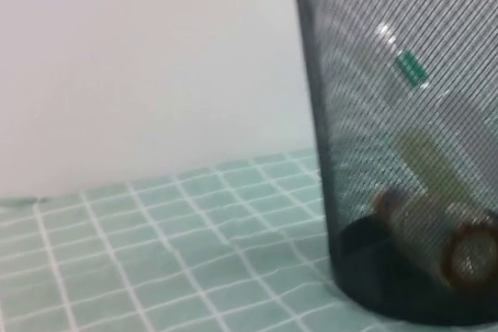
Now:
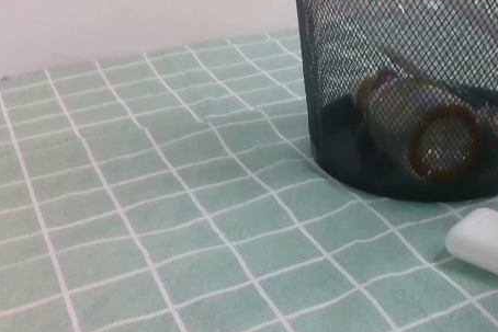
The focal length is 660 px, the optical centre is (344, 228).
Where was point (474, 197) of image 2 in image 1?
[486, 321]
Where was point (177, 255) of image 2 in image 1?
out of view
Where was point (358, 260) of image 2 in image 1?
out of view
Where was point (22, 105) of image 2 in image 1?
[61, 228]
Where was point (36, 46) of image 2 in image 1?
[75, 170]
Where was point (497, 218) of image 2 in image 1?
out of view
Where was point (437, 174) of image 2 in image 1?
[450, 301]
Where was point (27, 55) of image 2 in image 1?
[66, 178]
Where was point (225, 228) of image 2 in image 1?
out of view
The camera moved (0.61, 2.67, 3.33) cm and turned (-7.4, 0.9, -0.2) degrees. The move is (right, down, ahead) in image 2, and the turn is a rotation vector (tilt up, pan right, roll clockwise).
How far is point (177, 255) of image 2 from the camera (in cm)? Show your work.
In image 1: out of view, so can't triangulate
Depth by eye ~ 40.1 cm
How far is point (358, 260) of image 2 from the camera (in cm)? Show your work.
In image 1: out of view, so can't triangulate
Depth by eye ~ 39.0 cm
